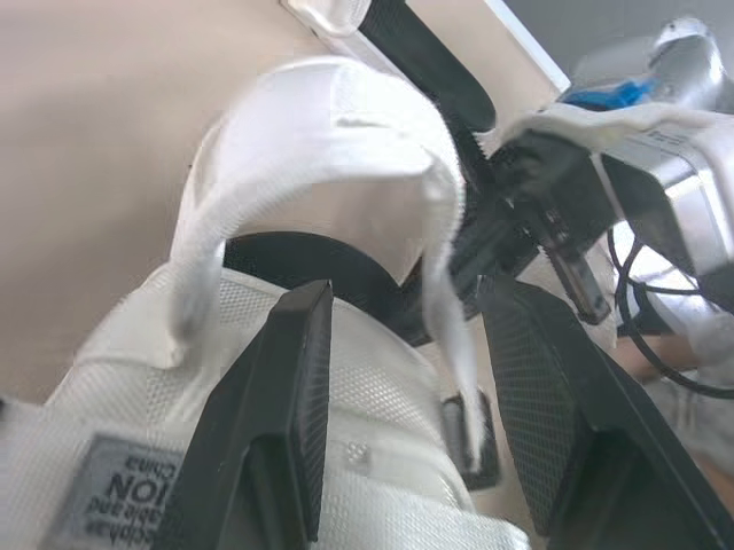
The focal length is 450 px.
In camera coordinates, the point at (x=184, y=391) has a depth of 0.09m.
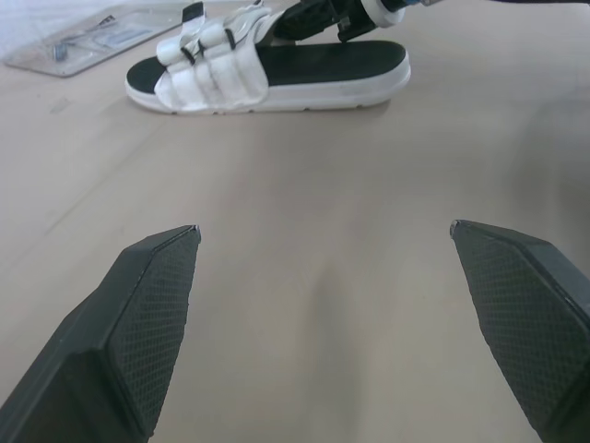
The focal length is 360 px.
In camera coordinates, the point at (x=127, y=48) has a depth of 0.50m.
